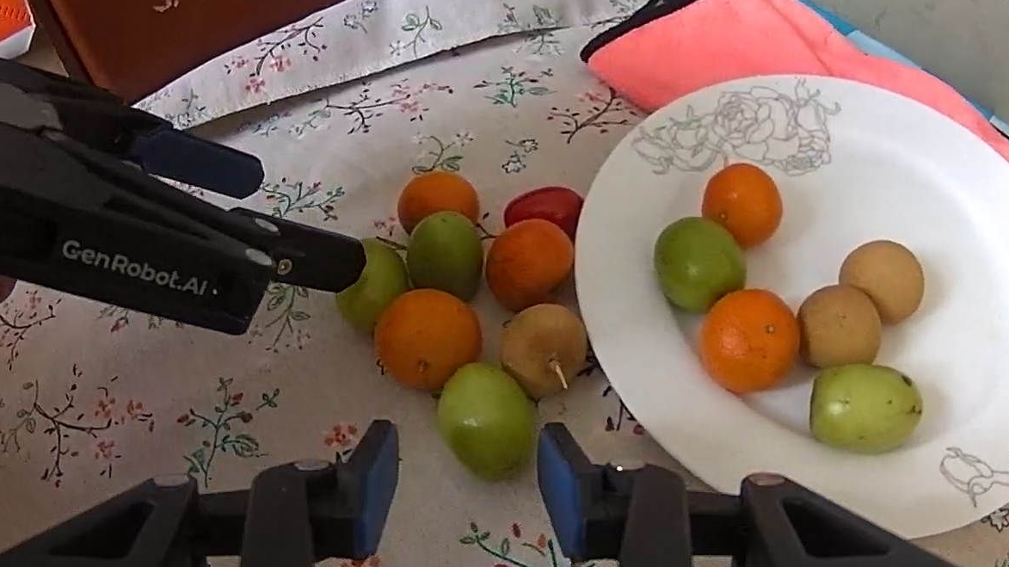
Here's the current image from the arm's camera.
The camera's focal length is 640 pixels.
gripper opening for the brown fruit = 0.028 metres
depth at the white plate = 0.222 metres
